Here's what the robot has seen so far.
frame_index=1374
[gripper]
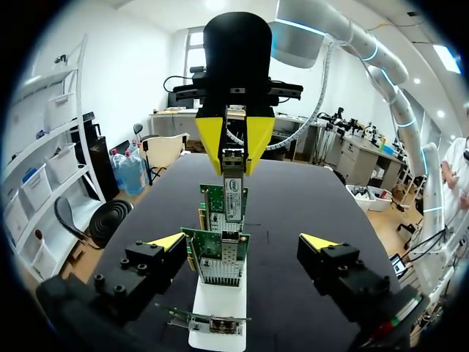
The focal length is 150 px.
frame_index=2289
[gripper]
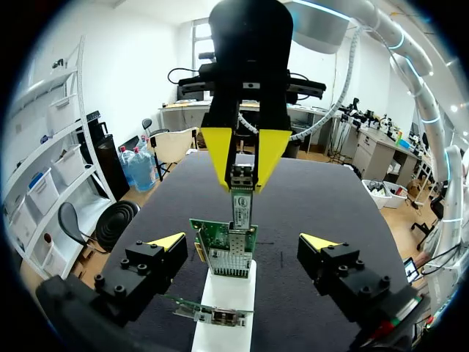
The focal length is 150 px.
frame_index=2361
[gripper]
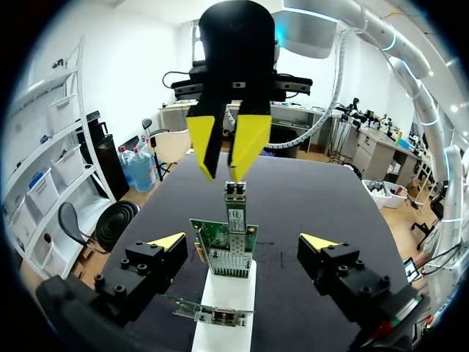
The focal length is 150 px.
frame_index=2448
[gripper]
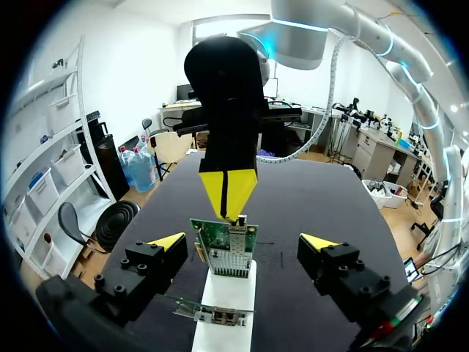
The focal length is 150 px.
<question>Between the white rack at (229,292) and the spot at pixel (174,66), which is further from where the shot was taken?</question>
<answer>spot at pixel (174,66)</answer>
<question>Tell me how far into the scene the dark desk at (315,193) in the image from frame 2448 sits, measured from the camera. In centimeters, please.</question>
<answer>40.2</answer>
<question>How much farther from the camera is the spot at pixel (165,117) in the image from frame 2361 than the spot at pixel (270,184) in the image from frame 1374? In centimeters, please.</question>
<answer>199.7</answer>
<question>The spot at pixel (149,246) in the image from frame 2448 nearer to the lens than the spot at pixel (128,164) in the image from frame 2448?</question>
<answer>yes</answer>
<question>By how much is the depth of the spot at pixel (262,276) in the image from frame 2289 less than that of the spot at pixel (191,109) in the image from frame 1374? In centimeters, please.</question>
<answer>231.3</answer>
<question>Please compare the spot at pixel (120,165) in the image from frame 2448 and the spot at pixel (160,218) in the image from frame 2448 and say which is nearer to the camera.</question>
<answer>spot at pixel (160,218) in the image from frame 2448</answer>
